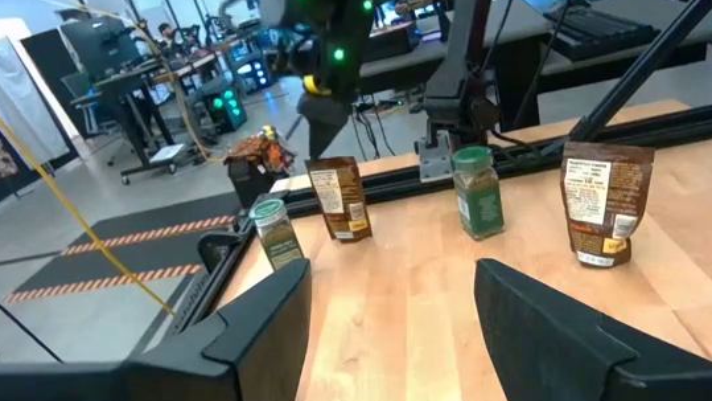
3D distance between the point at 171,36 and the point at 477,178 - 473.1 cm
viewer distance to the point at 171,36 - 442.1 cm
the point at 267,328 camera distance - 7.0 cm
nearest pick (the point at 492,25, the point at 477,178) - the point at 477,178
closest between the point at 562,391 and the point at 399,291 - the point at 562,391
viewer distance to the point at 513,53 - 85.3 cm
